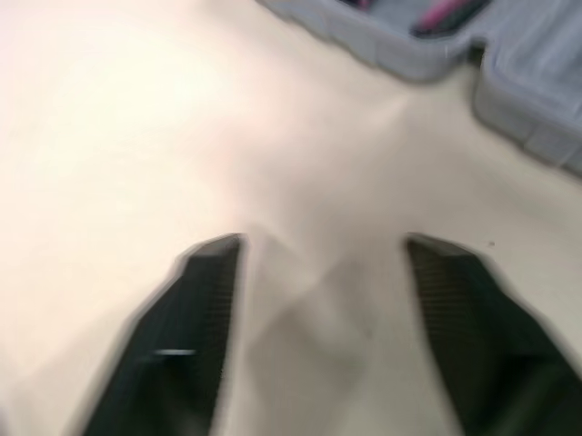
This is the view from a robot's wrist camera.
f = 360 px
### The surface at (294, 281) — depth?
Roughly 11.3cm.

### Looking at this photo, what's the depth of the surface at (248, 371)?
Roughly 10.2cm.

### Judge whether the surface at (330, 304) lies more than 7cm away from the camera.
Yes.

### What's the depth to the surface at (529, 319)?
Roughly 6.5cm.

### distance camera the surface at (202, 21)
Roughly 17.7cm.

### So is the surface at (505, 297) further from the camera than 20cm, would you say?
No.

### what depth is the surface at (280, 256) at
Roughly 11.8cm.

